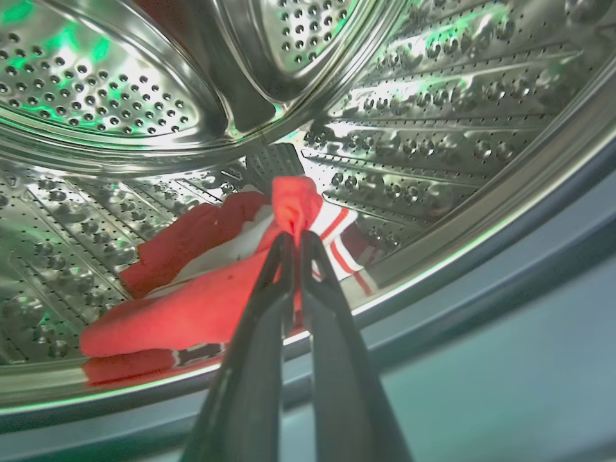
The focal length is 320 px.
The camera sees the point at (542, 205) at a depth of 13.9 cm.
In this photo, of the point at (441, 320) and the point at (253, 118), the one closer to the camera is the point at (441, 320).
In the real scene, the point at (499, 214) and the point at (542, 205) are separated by 2.2 cm, point to point.
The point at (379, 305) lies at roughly 17.4 cm from the camera.
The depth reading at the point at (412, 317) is 16.1 cm.
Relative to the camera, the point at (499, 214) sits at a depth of 15.9 cm.
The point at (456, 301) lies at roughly 15.2 cm from the camera.
